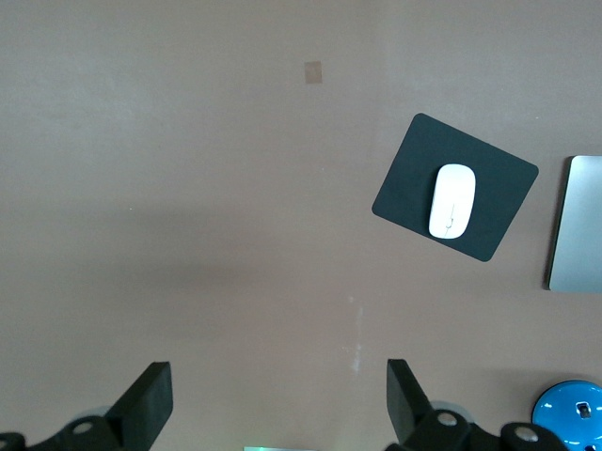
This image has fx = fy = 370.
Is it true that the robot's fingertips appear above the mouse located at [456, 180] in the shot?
no
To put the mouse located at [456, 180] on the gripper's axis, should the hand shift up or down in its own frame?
up
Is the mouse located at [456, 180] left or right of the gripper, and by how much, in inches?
9 in right
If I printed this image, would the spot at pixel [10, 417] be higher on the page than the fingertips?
no
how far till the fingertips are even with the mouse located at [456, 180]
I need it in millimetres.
371 mm
